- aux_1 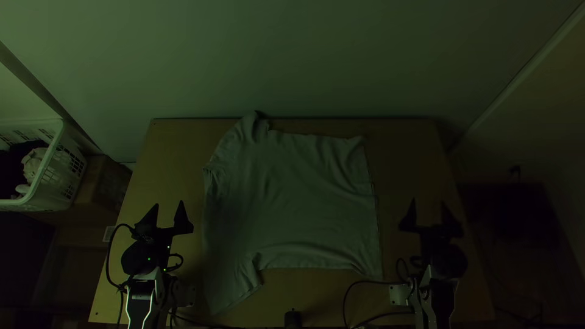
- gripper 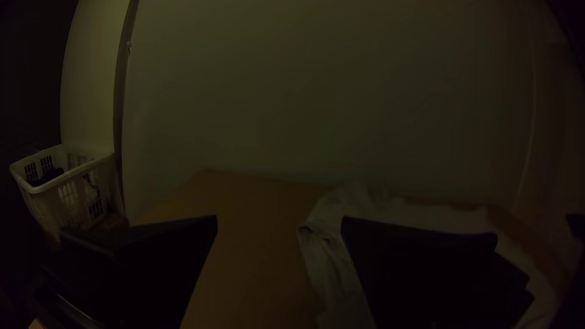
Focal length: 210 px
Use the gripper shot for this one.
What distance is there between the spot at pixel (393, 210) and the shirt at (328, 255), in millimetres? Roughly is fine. roughly 261 mm
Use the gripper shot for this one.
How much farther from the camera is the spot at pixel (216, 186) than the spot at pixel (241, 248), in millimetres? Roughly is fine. roughly 190 mm
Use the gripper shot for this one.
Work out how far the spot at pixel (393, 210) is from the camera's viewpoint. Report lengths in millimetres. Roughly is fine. roughly 441 mm
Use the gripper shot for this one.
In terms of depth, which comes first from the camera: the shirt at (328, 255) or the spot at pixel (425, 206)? the shirt at (328, 255)
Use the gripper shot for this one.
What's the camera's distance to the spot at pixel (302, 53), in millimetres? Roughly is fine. roughly 492 mm
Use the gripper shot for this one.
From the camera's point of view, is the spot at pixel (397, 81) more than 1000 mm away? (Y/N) N
